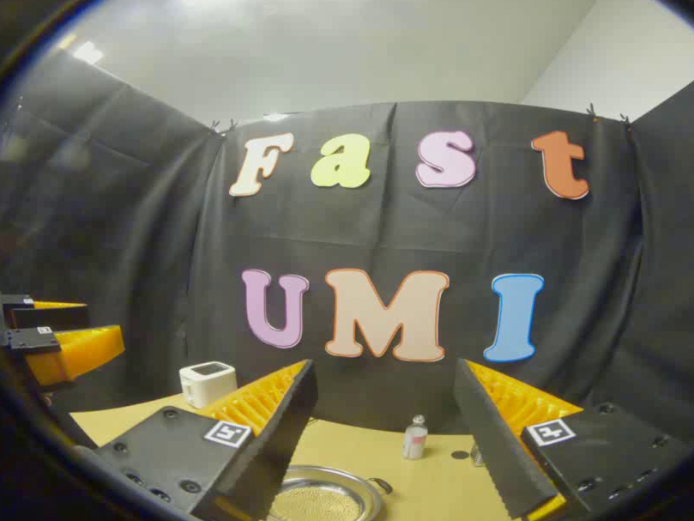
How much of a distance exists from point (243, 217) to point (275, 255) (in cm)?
23.6

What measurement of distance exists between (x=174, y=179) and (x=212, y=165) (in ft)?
0.79

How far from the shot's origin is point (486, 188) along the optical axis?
28.00 inches

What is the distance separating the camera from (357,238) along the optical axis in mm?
834

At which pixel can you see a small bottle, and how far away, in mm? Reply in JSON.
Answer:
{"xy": [415, 438], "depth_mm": 570}

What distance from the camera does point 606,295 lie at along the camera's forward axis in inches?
20.84

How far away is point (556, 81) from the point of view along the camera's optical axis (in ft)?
2.83

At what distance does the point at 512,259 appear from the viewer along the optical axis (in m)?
0.67

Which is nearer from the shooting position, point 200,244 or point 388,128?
point 388,128

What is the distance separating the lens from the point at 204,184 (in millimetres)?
1106

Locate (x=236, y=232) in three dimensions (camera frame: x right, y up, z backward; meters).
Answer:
(-0.428, 0.117, -0.991)

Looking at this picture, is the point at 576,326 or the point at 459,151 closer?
the point at 576,326

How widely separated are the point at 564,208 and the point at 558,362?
1.757 ft

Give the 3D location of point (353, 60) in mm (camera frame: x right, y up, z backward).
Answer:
(-27, 1446, -1323)

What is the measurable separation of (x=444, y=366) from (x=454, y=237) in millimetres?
432

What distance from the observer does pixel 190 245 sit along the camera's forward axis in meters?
1.06

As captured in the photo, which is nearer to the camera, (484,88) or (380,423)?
(380,423)

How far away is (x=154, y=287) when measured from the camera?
876mm
